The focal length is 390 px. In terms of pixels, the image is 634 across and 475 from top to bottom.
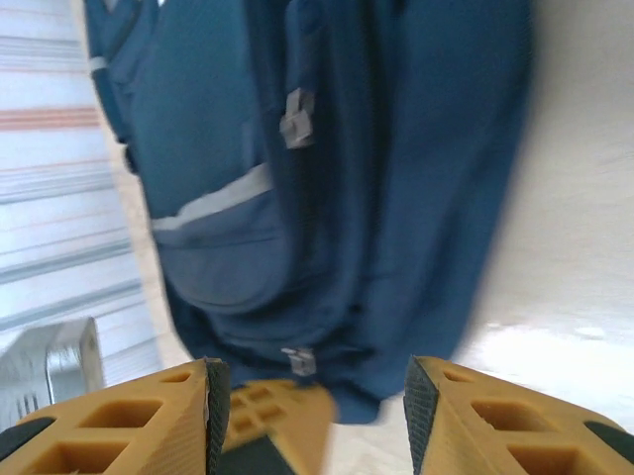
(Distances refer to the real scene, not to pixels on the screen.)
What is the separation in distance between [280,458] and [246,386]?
4.8 centimetres

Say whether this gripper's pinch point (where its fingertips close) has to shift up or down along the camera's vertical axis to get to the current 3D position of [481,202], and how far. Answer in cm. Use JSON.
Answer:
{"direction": "up", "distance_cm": 4.8}

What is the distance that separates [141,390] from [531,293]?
6.27 inches

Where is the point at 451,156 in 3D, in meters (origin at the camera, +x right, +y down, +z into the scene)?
(0.058, -0.034, 0.167)

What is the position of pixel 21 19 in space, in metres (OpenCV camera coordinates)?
(-0.430, -0.317, 0.569)

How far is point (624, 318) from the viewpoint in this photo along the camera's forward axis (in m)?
0.145

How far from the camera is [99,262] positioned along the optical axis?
25.39 inches

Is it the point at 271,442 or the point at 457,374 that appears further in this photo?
the point at 271,442

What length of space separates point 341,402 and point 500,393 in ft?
0.485

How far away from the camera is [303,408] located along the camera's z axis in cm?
16.8

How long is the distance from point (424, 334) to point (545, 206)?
0.273 feet

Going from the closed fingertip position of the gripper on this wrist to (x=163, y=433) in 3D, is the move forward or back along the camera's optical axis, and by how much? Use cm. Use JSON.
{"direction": "back", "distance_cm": 3.4}

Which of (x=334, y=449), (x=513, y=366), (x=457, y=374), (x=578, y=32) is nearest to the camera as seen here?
(x=457, y=374)

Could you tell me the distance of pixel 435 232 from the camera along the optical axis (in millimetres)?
178

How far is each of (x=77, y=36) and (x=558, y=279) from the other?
0.735 m

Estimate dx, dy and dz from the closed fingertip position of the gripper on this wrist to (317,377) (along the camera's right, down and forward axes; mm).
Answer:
(1, 38, 103)

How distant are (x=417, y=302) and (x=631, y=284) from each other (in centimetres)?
8.3

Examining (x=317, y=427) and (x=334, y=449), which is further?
(x=334, y=449)

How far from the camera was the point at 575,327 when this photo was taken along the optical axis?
0.159 meters

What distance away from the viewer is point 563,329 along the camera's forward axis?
0.162m

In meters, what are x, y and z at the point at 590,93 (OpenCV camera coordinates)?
(0.098, -0.050, 0.137)

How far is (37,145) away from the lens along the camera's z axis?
0.585 meters

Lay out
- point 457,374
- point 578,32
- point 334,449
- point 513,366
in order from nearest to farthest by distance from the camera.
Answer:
point 457,374 → point 578,32 → point 513,366 → point 334,449

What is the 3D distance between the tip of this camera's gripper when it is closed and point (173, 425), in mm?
40

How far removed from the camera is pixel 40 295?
0.596 m

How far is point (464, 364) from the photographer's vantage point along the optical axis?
0.204m
